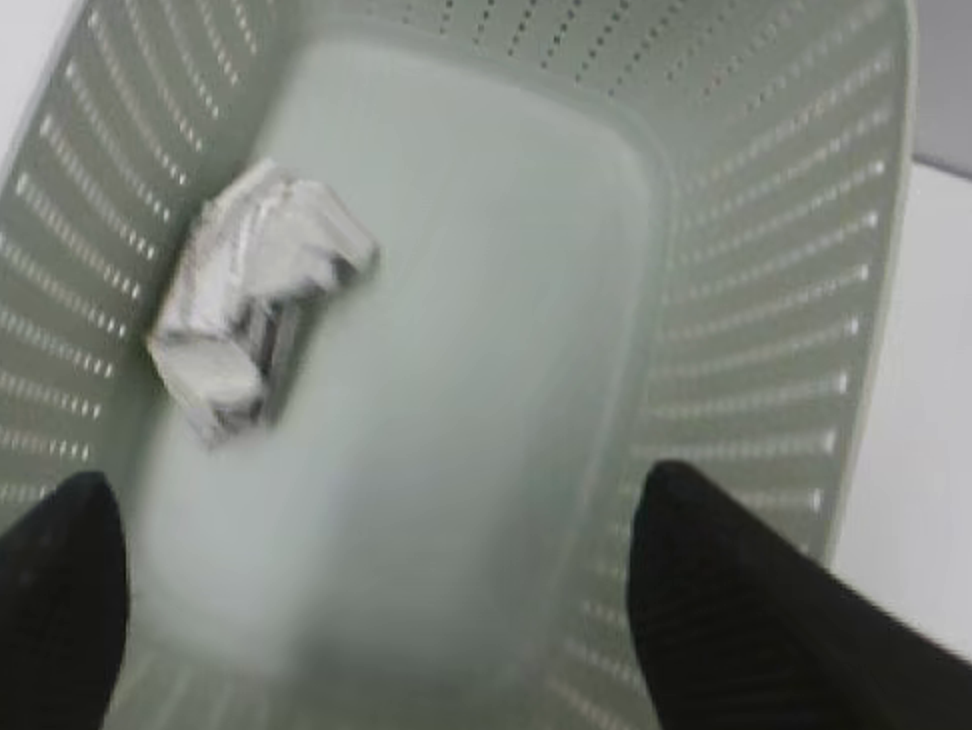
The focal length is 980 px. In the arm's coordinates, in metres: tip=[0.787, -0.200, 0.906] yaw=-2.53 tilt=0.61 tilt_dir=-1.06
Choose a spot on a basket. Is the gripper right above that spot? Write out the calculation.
Basket: pixel (753, 417)
Where the gripper would land: (341, 532)
Offset right in the picture ~ 0.080 m
Offset up in the picture ~ 0.024 m
Picture right, in the arm's axes = (cos(yaw), sin(yaw)) = (cos(-2.53), sin(-2.53)) = (-0.819, -0.574)
Picture up, in the arm's axes = (-sin(yaw), cos(yaw)) = (0.574, -0.819)
Move = offset right * picture right + offset up * picture up = 0.080 * (-0.819, -0.574) + 0.024 * (0.574, -0.819) = (-0.052, -0.066) m
New position = tip + move = (0.787, -0.200) + (-0.052, -0.066) = (0.735, -0.266) m
Distance to move = sqrt((-0.052)**2 + (-0.066)**2) = 0.084 m
Lined up (within 0.02 m)? 0.084 >= 0.02, so no
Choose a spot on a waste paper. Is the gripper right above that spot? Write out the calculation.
Waste paper: pixel (255, 297)
Where the gripper would land: (341, 532)
Offset right in the picture ~ -0.022 m
Offset up in the picture ~ 0.059 m
Picture right, in the arm's axes = (cos(yaw), sin(yaw)) = (cos(-2.53), sin(-2.53)) = (-0.819, -0.574)
Picture up, in the arm's axes = (-sin(yaw), cos(yaw)) = (0.574, -0.819)
Move = offset right * picture right + offset up * picture up = -0.022 * (-0.819, -0.574) + 0.059 * (0.574, -0.819) = (0.052, -0.036) m
New position = tip + move = (0.787, -0.200) + (0.052, -0.036) = (0.839, -0.236) m
Distance to move = sqrt(0.052**2 + (-0.036)**2) = 0.063 m
Lined up (within 0.02 m)? 0.063 >= 0.02, so no
